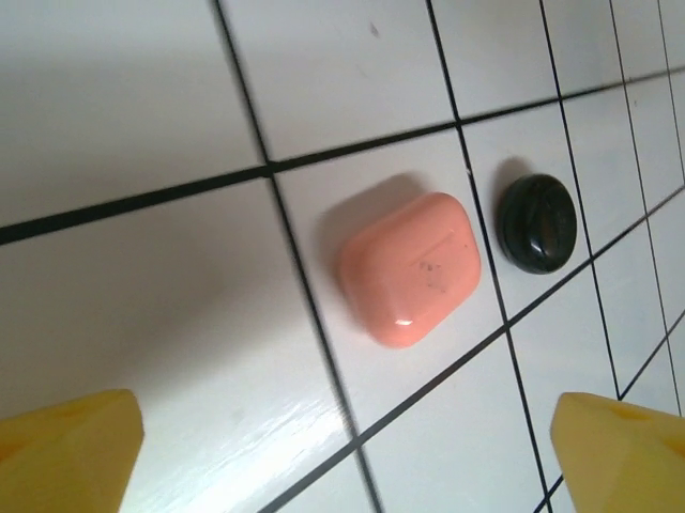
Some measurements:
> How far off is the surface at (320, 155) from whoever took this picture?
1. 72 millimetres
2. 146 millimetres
2. 146 millimetres
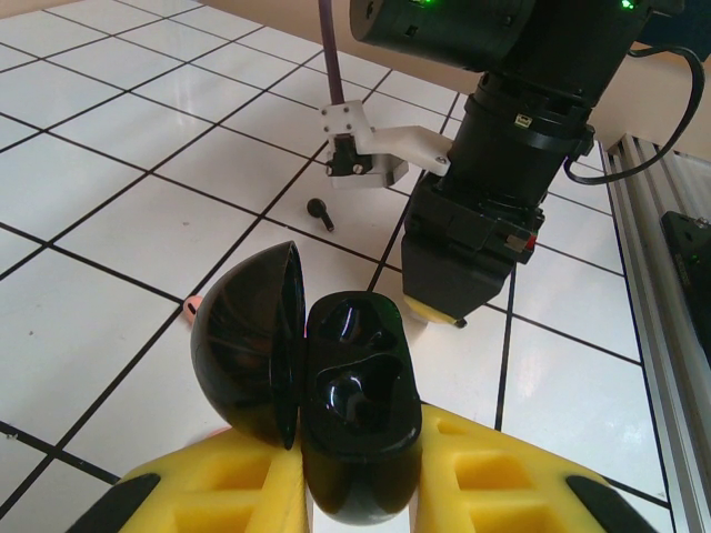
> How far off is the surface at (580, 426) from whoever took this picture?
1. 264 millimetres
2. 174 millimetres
1. 264 millimetres
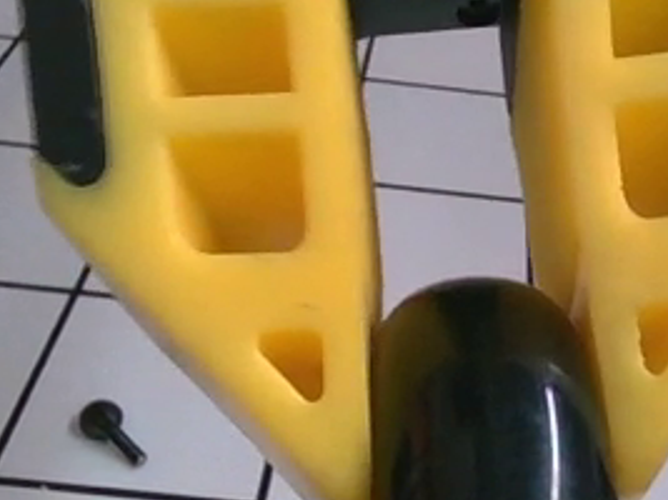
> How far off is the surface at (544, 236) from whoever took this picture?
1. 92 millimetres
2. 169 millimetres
1. 92 millimetres
